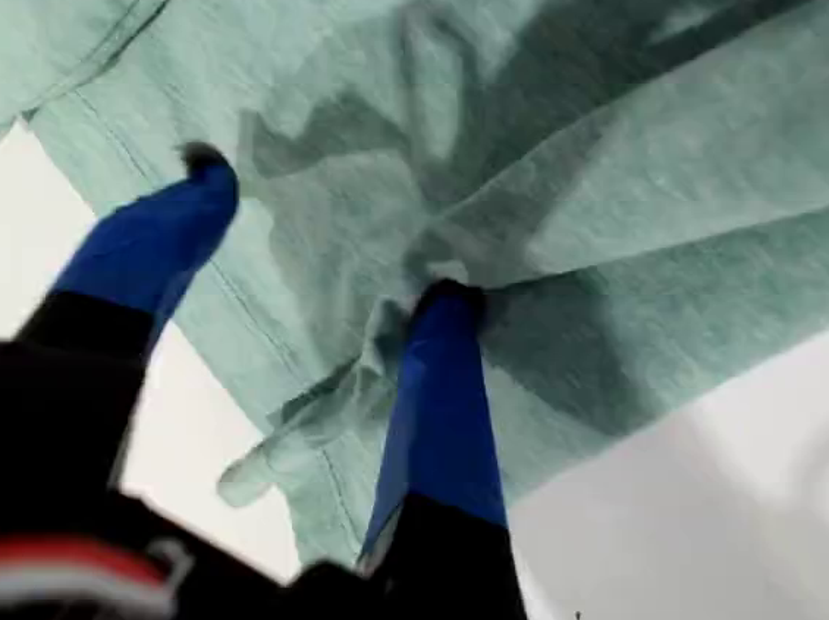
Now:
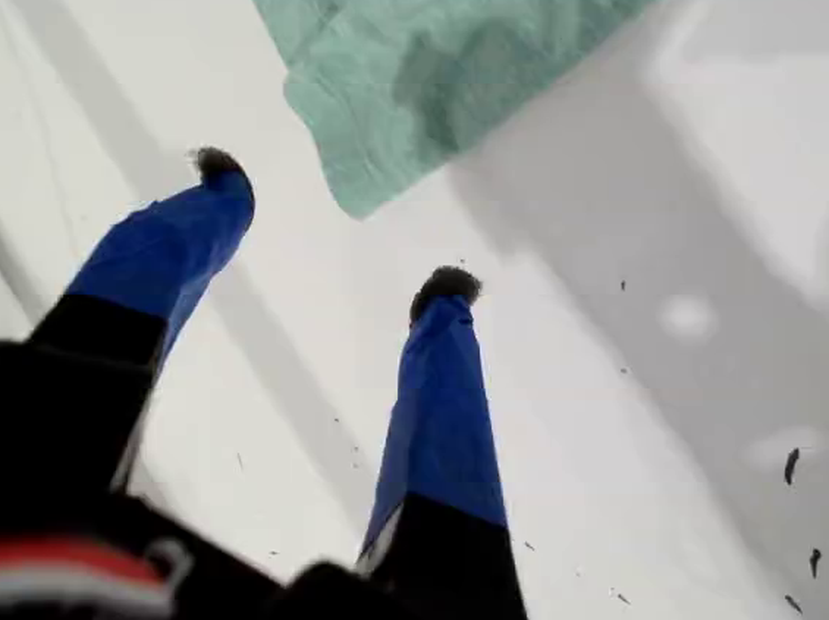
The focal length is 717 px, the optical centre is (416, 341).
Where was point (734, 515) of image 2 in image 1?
out of view
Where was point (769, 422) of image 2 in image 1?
out of view
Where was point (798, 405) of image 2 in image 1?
out of view
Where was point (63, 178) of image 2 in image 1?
out of view
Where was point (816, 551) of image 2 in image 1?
out of view
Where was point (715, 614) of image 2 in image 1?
out of view
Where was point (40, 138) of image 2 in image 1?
out of view
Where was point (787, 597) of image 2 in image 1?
out of view
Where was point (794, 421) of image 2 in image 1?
out of view
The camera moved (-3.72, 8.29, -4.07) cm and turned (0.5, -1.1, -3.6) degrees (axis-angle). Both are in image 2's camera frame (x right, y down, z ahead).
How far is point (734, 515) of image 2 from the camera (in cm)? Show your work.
Match in image 1: out of view, so can't triangulate
Estimated depth: about 23.4 cm
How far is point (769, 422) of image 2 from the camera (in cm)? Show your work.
Match in image 1: out of view, so can't triangulate
Estimated depth: about 21.6 cm
